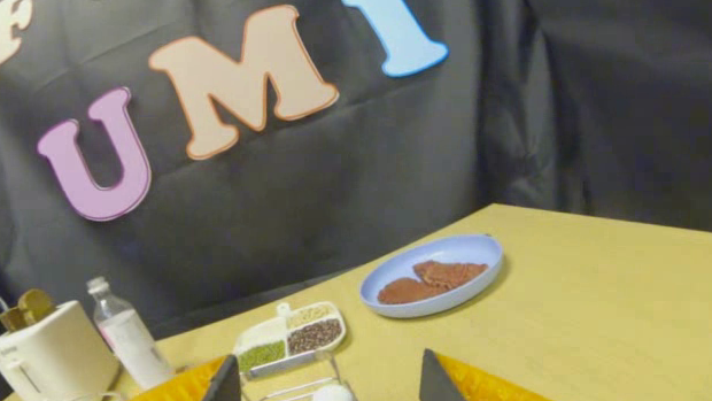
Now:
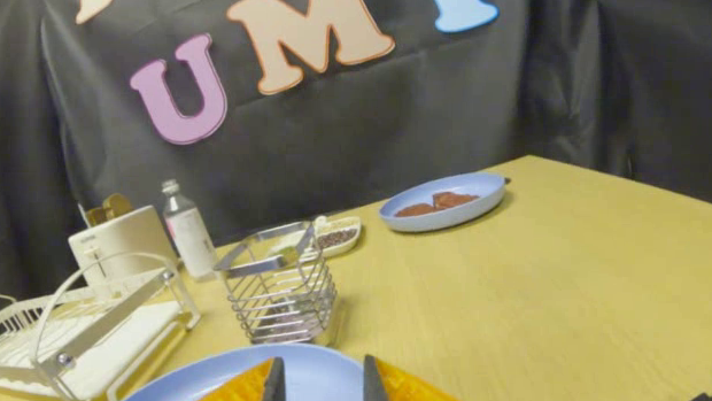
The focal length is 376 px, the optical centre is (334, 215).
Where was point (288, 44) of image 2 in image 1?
[220, 98]
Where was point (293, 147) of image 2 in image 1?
[229, 218]
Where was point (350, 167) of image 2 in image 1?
[298, 236]
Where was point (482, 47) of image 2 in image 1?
[433, 91]
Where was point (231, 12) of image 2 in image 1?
[153, 60]
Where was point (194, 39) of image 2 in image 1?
[110, 94]
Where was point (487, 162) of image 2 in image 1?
[451, 217]
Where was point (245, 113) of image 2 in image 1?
[172, 181]
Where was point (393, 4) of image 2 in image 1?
[335, 46]
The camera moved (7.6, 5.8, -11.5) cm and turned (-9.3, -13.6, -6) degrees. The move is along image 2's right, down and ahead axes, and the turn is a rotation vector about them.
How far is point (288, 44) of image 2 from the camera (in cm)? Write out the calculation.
Match in image 1: (220, 98)
Lens distortion: too large to triangulate
Depth by eye ≈ 85.1 cm
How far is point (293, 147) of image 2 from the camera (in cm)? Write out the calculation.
Match in image 1: (229, 218)
Lens distortion: too large to triangulate
Depth by eye ≈ 92.8 cm
